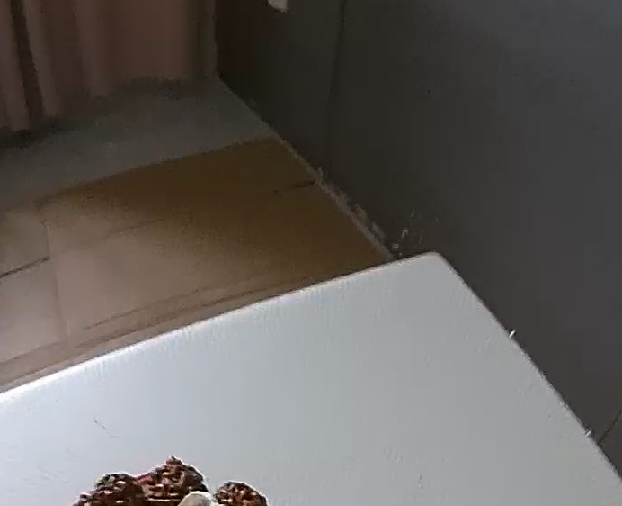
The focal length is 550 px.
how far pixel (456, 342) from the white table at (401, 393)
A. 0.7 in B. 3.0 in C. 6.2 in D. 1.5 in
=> D.
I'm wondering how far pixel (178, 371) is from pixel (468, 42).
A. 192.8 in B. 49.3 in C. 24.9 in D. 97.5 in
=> C.
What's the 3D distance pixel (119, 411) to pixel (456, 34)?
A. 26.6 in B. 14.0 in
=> A.
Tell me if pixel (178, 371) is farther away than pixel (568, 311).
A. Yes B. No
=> B.
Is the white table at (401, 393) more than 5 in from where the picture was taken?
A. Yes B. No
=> A.
